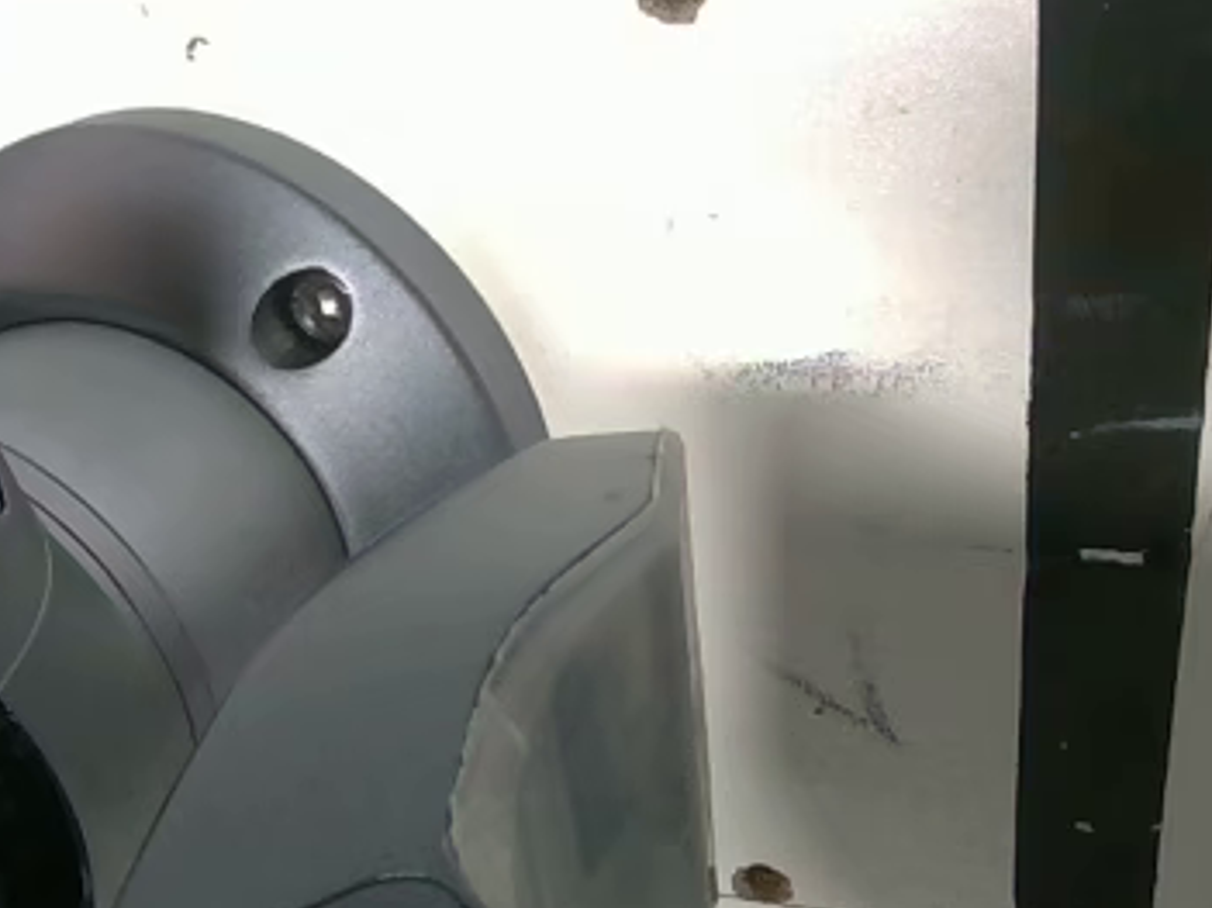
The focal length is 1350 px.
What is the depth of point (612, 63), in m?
0.159
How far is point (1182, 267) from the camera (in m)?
0.151
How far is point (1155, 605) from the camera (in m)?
0.173
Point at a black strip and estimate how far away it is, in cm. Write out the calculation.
Position in the image: (1123, 402)
Opposite edges: (1032, 379), (1204, 394)
Size in the image = sqrt((1204 - 1032)^2 + (394 - 379)^2) = 173 px
Real size: about 2.0 cm
Distance = focal length * real size / size in the image = 1350 * 2.0 / 173 = 15.6 cm
